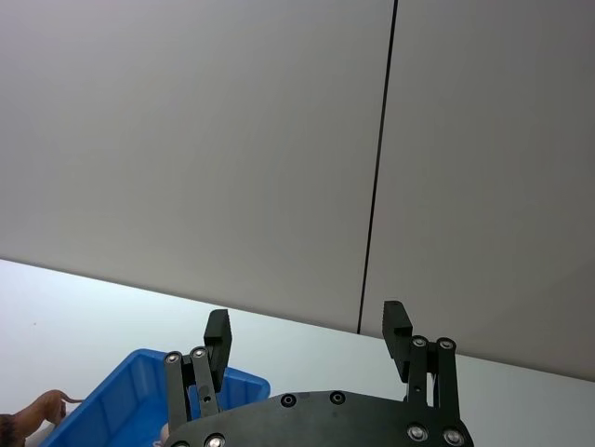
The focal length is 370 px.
- Distance of the surface at [485, 34] from camera < 200 millimetres?
- Nope.
- Give me the range from the camera to the surface at [430, 189]. Measure in millimetres.
- It's 479 millimetres away.
- How far does the camera sit from the surface at [485, 22] (millimetres)?
- It's roughly 399 millimetres from the lens.
- Could you estimate how far the surface at [267, 41] is from the camera (millimetres)?
- Approximately 475 millimetres.
